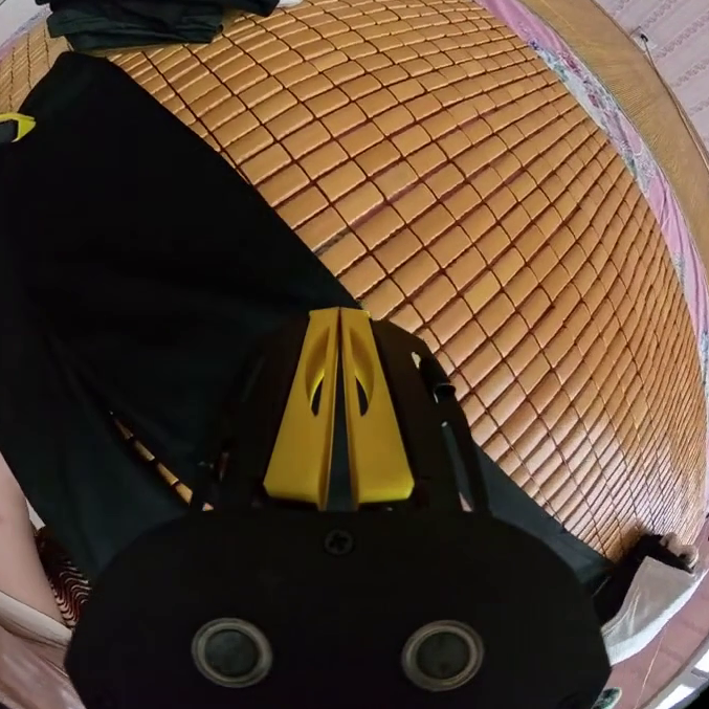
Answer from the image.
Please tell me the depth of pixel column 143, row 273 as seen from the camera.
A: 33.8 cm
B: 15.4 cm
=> B
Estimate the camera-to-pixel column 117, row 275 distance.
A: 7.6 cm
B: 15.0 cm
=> B
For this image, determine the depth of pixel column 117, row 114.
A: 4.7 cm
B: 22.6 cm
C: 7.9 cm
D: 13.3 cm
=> D
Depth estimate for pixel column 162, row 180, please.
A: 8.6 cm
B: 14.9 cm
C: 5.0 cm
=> B
